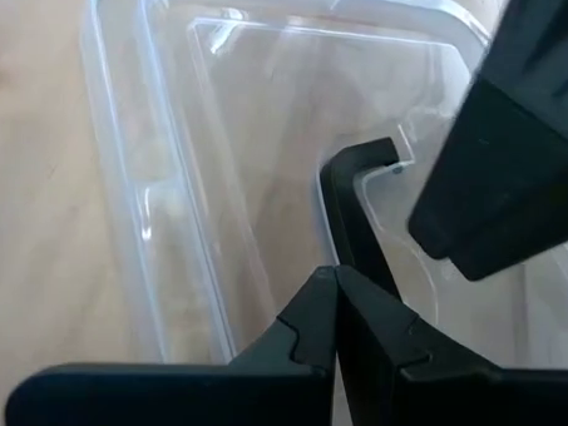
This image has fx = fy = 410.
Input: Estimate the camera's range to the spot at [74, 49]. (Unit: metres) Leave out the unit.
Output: 0.11
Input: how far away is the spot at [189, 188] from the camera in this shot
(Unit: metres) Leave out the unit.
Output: 0.12
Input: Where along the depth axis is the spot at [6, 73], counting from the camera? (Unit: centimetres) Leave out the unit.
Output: 10
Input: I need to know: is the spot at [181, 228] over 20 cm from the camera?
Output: no
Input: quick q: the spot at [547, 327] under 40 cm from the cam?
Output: yes
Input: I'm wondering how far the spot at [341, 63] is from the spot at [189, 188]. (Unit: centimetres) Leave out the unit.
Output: 8
